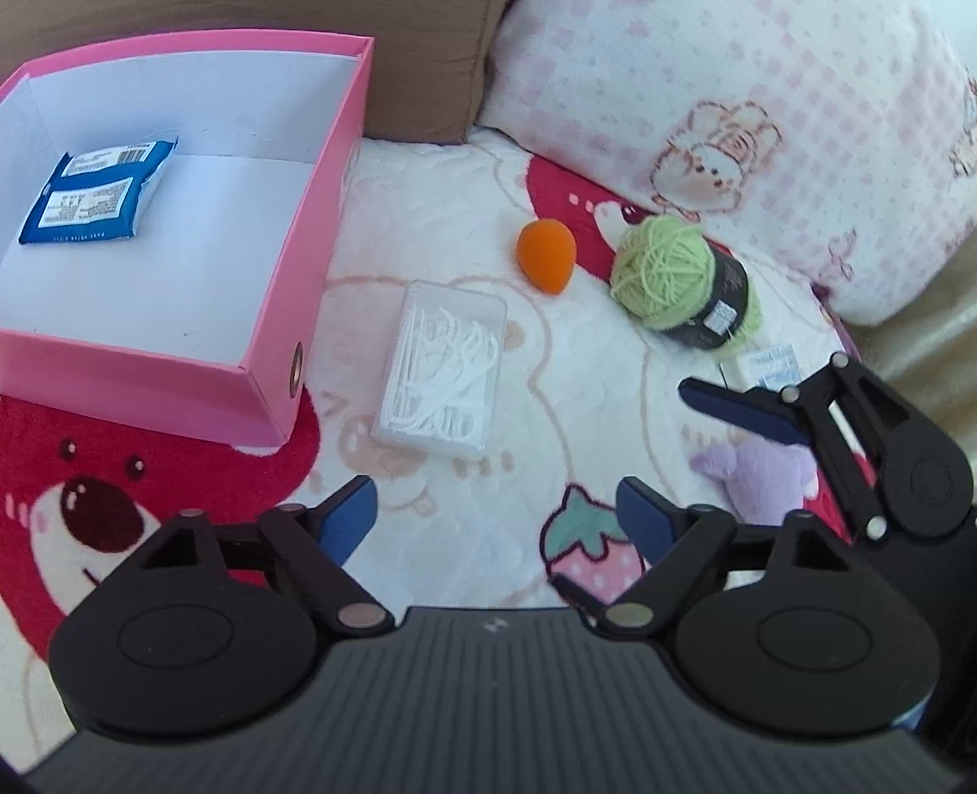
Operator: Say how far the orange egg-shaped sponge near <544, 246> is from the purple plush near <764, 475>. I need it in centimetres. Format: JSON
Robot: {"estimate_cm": 21.2}
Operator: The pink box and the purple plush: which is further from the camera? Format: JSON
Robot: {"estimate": "purple plush"}
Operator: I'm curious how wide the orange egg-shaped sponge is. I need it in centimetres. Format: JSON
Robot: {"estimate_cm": 4.0}
